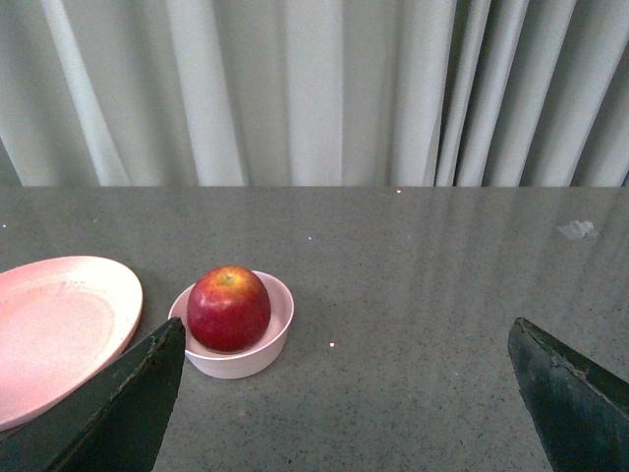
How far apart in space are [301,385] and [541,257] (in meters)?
0.379

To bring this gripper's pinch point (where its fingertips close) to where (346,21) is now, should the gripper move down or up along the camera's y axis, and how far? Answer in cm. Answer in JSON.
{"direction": "up", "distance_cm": 33.9}

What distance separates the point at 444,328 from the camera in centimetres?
41.7

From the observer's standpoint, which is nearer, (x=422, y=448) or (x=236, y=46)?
(x=422, y=448)

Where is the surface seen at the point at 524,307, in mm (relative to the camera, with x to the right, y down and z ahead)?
(239, 76, 444)

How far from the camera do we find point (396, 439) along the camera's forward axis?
31.6cm

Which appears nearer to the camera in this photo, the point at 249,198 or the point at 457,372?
the point at 457,372

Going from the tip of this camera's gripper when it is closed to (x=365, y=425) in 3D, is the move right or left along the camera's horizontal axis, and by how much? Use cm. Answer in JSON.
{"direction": "right", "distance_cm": 3.4}

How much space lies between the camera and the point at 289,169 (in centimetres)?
71.2

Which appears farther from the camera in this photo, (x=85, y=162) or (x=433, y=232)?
(x=85, y=162)

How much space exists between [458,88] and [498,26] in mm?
95

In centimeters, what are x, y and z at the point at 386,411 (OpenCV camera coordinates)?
(6.2, 14.7, 33.7)

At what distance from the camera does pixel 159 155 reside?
71.4 cm

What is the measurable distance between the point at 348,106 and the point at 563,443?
603 millimetres

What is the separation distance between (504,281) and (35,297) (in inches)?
22.21

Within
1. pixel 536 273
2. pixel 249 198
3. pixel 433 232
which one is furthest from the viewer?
pixel 249 198

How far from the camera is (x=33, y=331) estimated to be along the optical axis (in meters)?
0.408

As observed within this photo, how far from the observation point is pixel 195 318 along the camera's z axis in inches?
13.74

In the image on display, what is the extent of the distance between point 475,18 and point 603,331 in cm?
43.3

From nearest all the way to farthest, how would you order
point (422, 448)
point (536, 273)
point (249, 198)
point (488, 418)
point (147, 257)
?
point (422, 448), point (488, 418), point (536, 273), point (147, 257), point (249, 198)

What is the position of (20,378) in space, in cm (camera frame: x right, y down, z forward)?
(-27.2, 12.7, 35.8)

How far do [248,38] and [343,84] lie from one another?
0.162 meters

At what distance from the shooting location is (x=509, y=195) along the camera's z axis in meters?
0.697

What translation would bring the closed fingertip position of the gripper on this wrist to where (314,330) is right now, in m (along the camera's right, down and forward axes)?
(-0.008, 0.073, 0.314)

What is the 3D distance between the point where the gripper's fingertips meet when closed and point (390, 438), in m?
0.262

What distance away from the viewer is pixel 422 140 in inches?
25.41

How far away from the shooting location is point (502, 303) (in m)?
0.450
